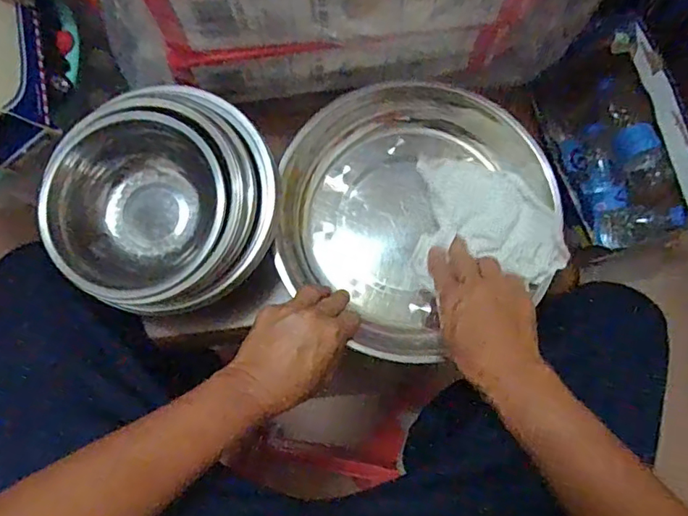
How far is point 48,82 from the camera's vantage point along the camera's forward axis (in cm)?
58.9

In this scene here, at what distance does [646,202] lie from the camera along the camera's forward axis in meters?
0.801

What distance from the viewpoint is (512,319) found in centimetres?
41.8

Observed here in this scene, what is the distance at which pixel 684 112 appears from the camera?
2.430 ft

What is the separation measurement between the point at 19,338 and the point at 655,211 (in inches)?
32.69

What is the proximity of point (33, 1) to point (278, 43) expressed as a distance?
0.339 meters

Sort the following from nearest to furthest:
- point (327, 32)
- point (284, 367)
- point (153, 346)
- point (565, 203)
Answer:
point (284, 367) → point (327, 32) → point (153, 346) → point (565, 203)

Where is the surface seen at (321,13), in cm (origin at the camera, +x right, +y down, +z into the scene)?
(-1.9, -20.0, 43.3)

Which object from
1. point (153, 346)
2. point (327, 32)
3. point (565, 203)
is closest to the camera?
point (327, 32)

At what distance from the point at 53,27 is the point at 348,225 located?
0.427m

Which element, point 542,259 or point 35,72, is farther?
point 35,72

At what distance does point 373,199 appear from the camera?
21.18 inches

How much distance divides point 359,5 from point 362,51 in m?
0.060

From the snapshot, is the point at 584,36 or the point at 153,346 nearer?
the point at 153,346

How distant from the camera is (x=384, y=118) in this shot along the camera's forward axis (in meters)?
0.520

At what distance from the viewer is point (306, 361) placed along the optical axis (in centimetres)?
41.3

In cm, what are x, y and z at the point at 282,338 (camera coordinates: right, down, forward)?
(-4.9, 6.4, 41.9)

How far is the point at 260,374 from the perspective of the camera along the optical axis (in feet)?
1.325

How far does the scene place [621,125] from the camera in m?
0.811

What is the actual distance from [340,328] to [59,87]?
44.5cm

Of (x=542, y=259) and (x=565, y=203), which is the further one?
(x=565, y=203)

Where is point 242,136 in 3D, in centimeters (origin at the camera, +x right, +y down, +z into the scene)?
(-8.7, -10.3, 45.0)

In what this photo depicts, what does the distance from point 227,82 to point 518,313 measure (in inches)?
13.71
